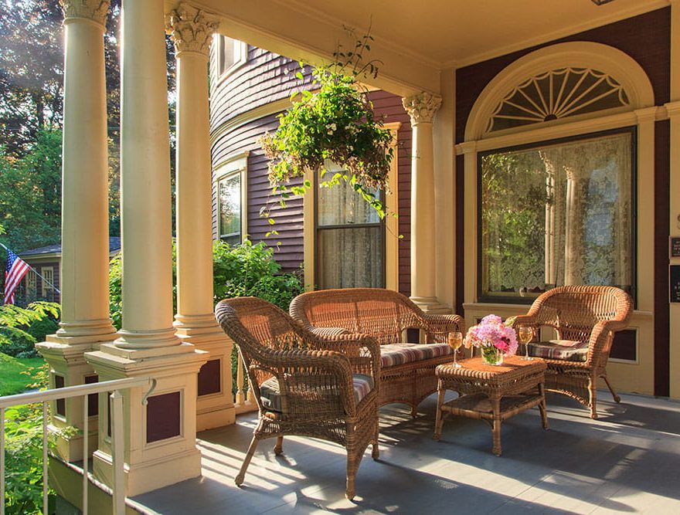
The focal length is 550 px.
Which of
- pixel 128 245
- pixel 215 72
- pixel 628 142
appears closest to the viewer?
pixel 128 245

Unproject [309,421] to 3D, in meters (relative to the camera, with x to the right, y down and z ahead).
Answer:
(-0.15, 0.82, 2.76)

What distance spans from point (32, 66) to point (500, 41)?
557 inches

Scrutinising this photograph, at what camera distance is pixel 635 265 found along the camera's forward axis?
15.0 ft

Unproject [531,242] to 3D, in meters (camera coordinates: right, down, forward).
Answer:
(1.83, -0.15, 5.27)

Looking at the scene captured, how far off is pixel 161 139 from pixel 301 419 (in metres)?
1.63

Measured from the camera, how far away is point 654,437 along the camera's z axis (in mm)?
3434

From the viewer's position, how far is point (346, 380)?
8.68 feet

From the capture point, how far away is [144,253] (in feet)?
9.39

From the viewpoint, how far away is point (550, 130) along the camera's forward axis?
5.06 meters

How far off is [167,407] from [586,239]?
3.82 m

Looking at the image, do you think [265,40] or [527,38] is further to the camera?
[527,38]

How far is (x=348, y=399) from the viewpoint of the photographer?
2.65 metres

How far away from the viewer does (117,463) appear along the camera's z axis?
252 cm

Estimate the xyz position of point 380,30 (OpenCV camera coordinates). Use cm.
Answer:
(35, -197, 479)

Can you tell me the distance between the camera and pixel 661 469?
9.46ft

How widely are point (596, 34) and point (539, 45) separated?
49cm

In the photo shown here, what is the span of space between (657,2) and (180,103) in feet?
12.5

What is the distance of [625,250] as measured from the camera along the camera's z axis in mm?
4676

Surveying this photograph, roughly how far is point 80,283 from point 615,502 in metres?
3.11

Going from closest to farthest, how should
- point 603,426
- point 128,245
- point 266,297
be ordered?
point 128,245
point 603,426
point 266,297

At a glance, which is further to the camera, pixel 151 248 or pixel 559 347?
pixel 559 347

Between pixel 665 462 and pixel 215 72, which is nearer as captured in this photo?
pixel 665 462
